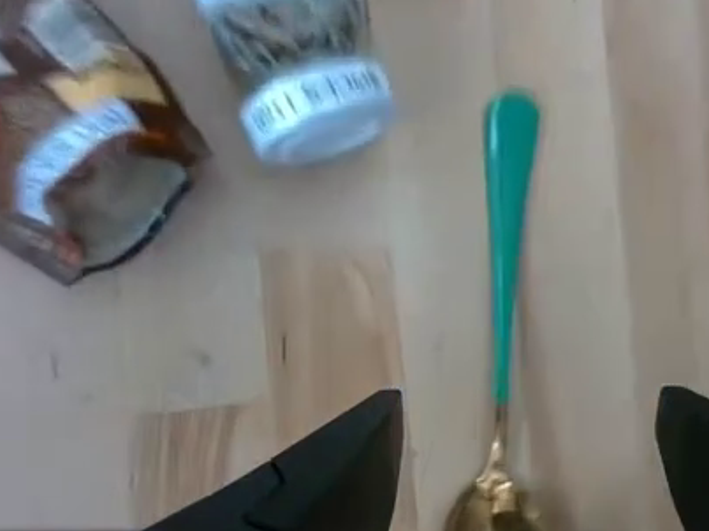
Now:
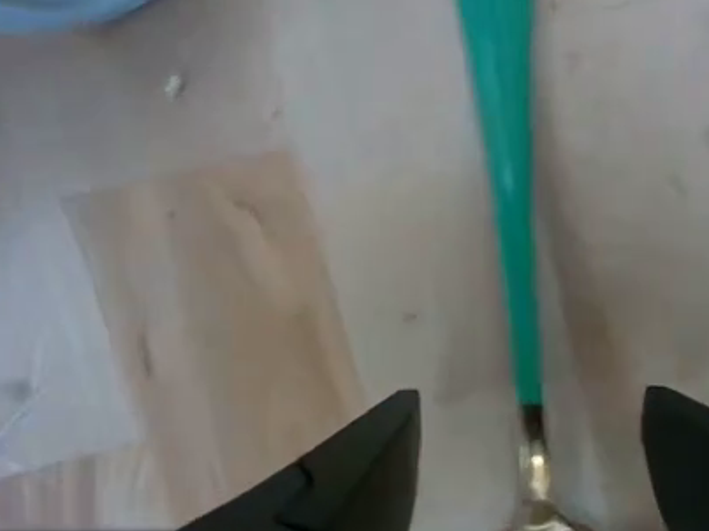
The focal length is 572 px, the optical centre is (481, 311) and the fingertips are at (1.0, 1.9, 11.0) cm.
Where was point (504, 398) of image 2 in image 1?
[484, 401]
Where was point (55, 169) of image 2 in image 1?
[259, 233]
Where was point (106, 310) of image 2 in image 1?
[267, 318]
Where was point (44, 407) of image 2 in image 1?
[216, 371]
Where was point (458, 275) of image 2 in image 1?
[467, 327]
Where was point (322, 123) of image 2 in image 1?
[410, 234]
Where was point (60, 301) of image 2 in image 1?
[241, 309]
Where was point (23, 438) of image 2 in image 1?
[198, 388]
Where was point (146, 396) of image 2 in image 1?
[279, 373]
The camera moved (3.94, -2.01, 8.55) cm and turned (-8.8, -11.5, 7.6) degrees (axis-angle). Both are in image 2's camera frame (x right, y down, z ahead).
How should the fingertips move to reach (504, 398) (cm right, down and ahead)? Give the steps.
In image 1: (484, 401)
Lens distortion: small
With the camera's turn undone = (484, 401) rotated by (8.8, 11.5, -7.6) degrees = (606, 305)
Parallax in x = 606 - 504 = 102 px
Pixels from centre = 606 - 481 = 125 px
Depth = (focal length * move right - pixels from centre * move ahead) / parallax = (572 * 3.94 - 125 * 8.55) / 102 = (2253.68 - 1068.75) / 102 = 1184.93 / 102 = 11.6 cm
Right of the camera = (x - centre x) * depth / focal length = (504 - 481) * 11.6 / 572 = 0.5 cm
Down from the camera = (y - centre y) * depth / focal length = (398 - 311) * 11.6 / 572 = 1.8 cm
From the fingertips = (right, down, depth) - fingertips = (0.5, 1.8, 11.6) - (1.0, 1.9, 11.0) = (-0.5, -0.1, 0.6) cm
Would closing now pinch that exact spot? maybe
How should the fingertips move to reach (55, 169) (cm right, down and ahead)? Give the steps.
In image 1: (259, 233)
Lens distortion: small
With the camera's turn undone = (259, 233) rotated by (8.8, 11.5, -7.6) degrees = (365, 170)
Parallax in x = 365 - 55 = 310 px
Pixels from centre = 365 - 481 = -116 px
Depth = (focal length * move right - pixels from centre * move ahead) / parallax = (572 * 3.94 - (-116) * 8.55) / 310 = (2253.68 - (-991.8)) / 310 = 3245.48 / 310 = 10.5 cm
Right of the camera = (x - centre x) * depth / focal length = (55 - 481) * 10.5 / 572 = -7.8 cm
Down from the camera = (y - centre y) * depth / focal length = (169 - 311) * 10.5 / 572 = -2.6 cm
From the fingertips = (right, down, depth) - fingertips = (-7.8, -2.6, 10.5) - (1.0, 1.9, 11.0) = (-8.8, -4.5, -0.5) cm
Would closing now pinch that exact spot? no
